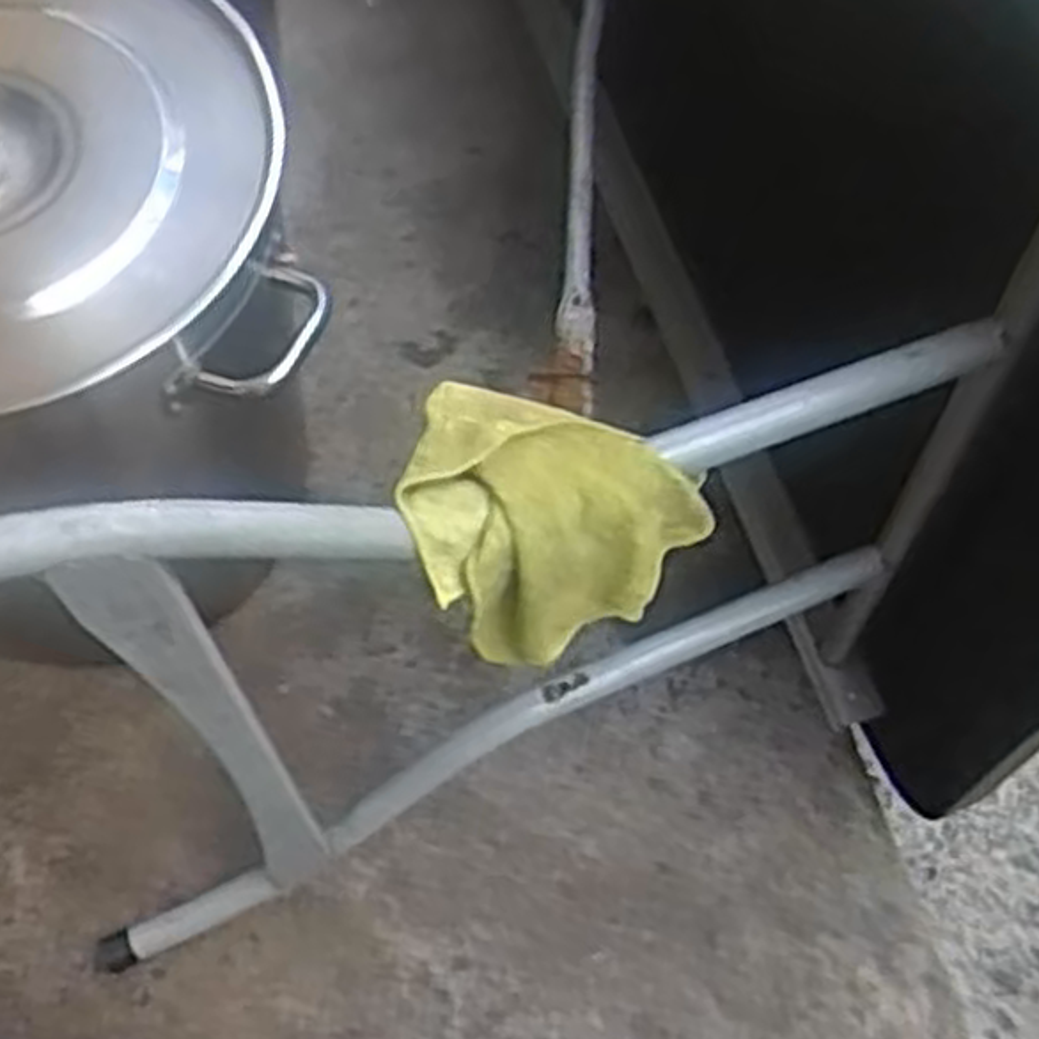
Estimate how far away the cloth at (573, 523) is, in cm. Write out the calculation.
Endpoints: (402, 519), (715, 519)
Real size ≈ 18.4 cm
Apparent size = 715 - 402 = 313 px
Focal length ≈ 1300 px
Depth = focal length · real size / apparent size = 1300 · 18.4 / 313 = 76.4 cm
